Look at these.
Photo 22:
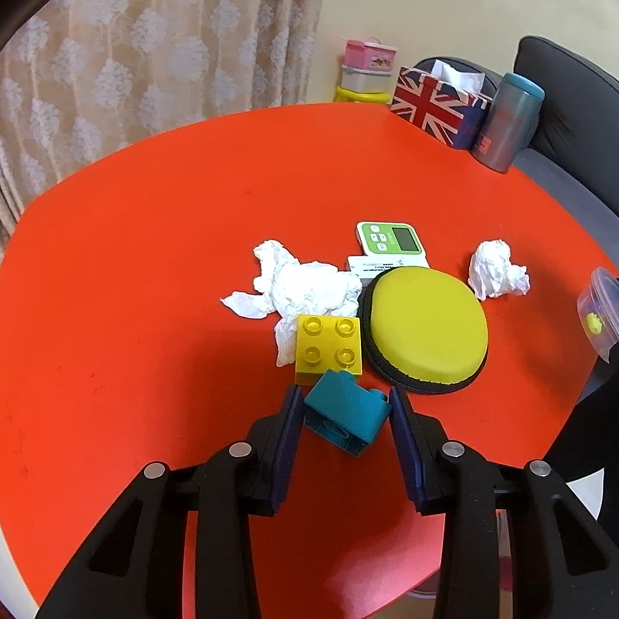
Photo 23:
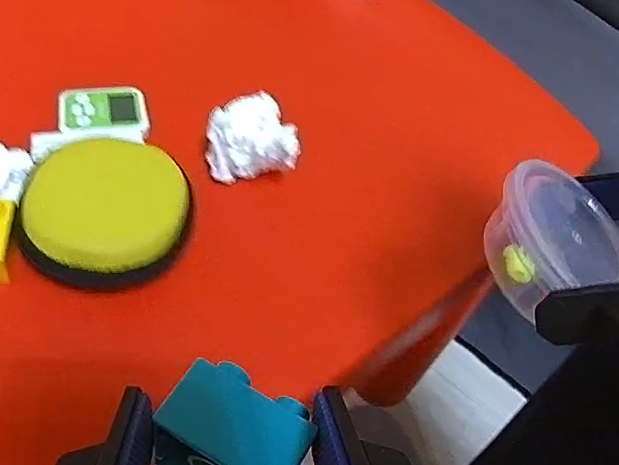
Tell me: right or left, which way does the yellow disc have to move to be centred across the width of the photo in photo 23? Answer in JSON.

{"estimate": "right"}

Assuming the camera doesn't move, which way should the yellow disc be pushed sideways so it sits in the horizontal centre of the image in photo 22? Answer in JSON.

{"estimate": "left"}

